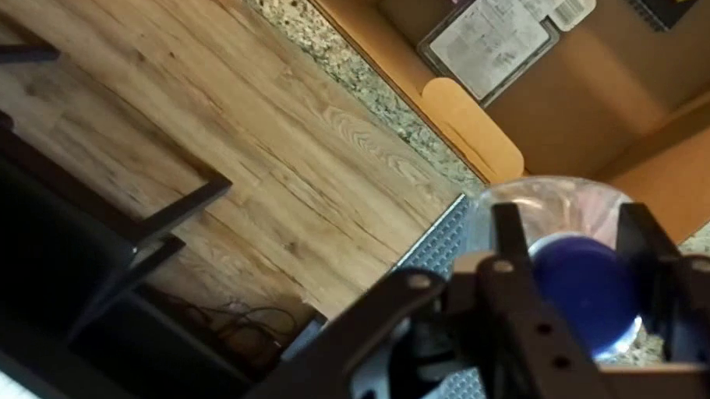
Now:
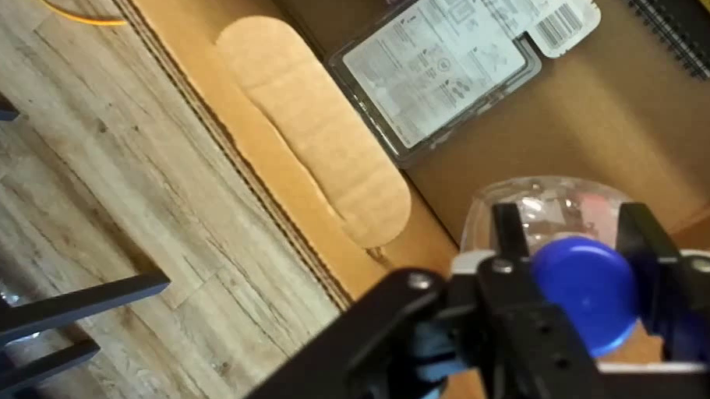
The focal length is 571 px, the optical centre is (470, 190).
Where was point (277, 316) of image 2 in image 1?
[328, 200]
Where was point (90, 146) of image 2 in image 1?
[134, 75]
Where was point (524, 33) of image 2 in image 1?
[547, 16]
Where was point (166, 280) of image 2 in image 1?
[228, 182]
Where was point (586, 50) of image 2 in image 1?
[587, 23]
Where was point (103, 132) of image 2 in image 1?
[142, 61]
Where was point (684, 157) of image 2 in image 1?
[652, 84]
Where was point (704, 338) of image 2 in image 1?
on the gripper
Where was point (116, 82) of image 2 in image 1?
[143, 14]
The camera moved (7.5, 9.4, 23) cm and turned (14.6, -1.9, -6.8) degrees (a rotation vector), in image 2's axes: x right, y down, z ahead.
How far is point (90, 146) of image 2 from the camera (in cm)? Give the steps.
Same point in image 1: (134, 75)
Lens distortion: small
Corrected for the turn = (134, 75) rotated by (-14.6, 1.9, 6.8) degrees = (174, 186)
Disparity in x = 174 - 90 = 84 px
Pixels from centre = 174 - 470 = -296 px
Depth = (focal length × move right - pixels from centre × move ahead) / disparity = (571 × 7.5 - (-296) × 23) / 84 = (4282.5 - (-6808)) / 84 = 11090.5 / 84 = 132.0 cm
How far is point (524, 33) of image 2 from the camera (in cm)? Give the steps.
Same point in image 1: (547, 16)
Lens distortion: small
Corrected for the turn = (547, 16) rotated by (-14.6, 1.9, 6.8) degrees = (574, 177)
Disparity in y = 177 - 33 = 144 px
Pixels from centre = 177 - 190 = -13 px
Depth = (focal length × move down - pixels from centre × move ahead) / disparity = (571 × 9.4 - (-13) × 23) / 144 = (5367.4 - (-299)) / 144 = 5666.4 / 144 = 39.3 cm
